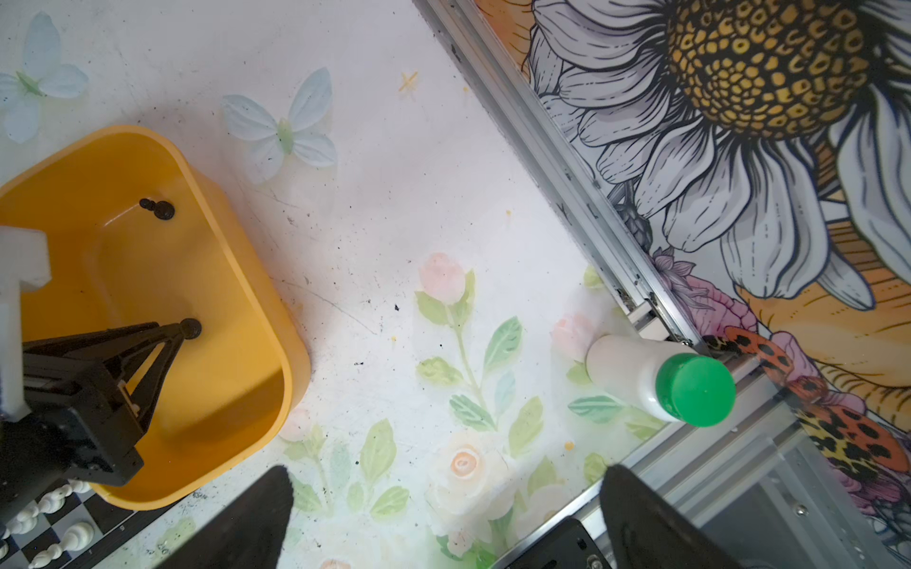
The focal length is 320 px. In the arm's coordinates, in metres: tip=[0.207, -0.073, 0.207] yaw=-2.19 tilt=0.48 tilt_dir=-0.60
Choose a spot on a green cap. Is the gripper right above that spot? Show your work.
Green cap: pixel (661, 380)
Where the gripper would land: (444, 361)
Gap right in the image ~ 0.138 m
Gap up in the image ~ 0.005 m (as if seen from straight overhead; perspective puts the point's pixel below the landing spot)
Image right, in the arm's axes = (cos(yaw), sin(yaw)) = (cos(-2.19), sin(-2.19)) = (-0.580, -0.814)
Image up, in the arm's axes = (-sin(yaw), cos(yaw)) = (0.814, -0.580)
Move = gap right * image right + gap up * image up = 0.138 * (-0.580, -0.814) + 0.005 * (0.814, -0.580) = (-0.076, -0.115) m
Goal = tip + move = (0.207, -0.073) + (-0.076, -0.115) = (0.131, -0.188) m
Distance to move = sqrt((-0.076)**2 + (-0.115)**2) = 0.138 m
Lined up (within 0.02 m)? 0.138 >= 0.02, so no
